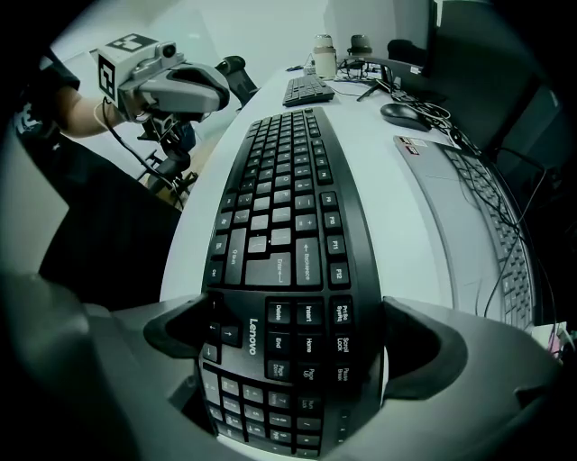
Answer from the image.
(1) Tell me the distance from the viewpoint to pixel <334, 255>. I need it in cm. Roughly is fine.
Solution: 10
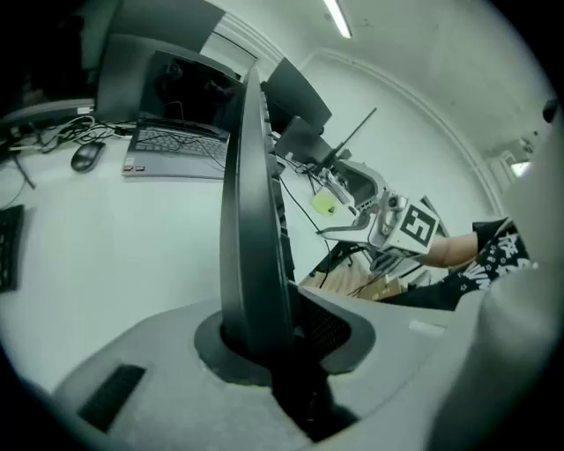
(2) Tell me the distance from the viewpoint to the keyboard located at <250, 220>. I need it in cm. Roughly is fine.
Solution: 7
